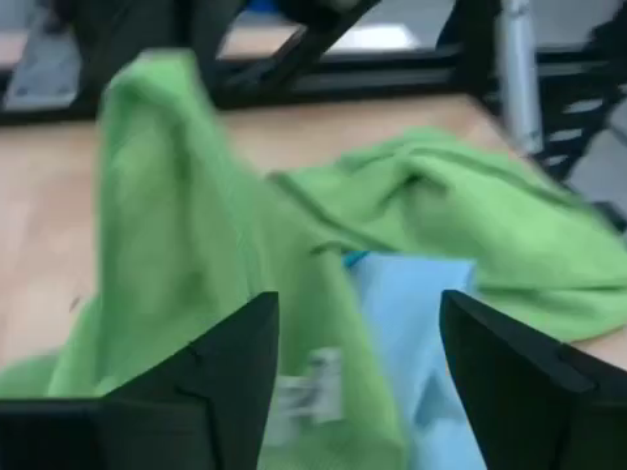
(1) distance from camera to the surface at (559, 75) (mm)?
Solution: 496
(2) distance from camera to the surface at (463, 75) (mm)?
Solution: 474
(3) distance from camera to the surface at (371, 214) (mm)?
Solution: 305
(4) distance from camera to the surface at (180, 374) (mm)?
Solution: 64
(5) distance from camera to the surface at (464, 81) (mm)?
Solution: 475
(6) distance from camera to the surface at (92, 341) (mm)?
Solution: 225
